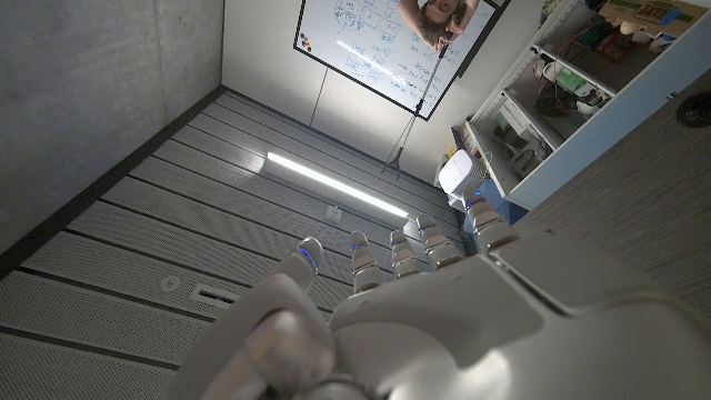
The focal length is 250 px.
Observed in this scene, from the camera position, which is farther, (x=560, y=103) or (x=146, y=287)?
(x=560, y=103)

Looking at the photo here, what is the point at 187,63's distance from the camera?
1.765 meters

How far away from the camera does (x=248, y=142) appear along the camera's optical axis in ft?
6.711

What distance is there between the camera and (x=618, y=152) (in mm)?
931

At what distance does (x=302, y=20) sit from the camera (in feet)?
5.772

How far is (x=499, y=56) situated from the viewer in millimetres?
1969

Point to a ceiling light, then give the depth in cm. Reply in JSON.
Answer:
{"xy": [343, 189], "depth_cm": 199.3}

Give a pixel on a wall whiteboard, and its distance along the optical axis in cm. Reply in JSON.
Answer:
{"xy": [388, 45], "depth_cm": 179.5}

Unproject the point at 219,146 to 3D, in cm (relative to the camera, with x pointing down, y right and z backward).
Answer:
(-46.9, -105.9, -189.9)

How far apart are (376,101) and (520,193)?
4.711 ft

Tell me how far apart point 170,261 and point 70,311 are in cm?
35.8

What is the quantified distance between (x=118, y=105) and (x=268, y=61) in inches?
48.46

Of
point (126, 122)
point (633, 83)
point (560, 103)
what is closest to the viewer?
point (633, 83)

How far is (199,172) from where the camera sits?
1.668m

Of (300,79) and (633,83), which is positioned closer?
(633,83)

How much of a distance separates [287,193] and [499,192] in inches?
59.40

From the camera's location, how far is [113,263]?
1.142m

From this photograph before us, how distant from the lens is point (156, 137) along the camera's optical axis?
168.6 cm

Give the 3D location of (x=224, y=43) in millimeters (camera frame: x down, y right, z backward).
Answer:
(-1347, -1146, -2143)
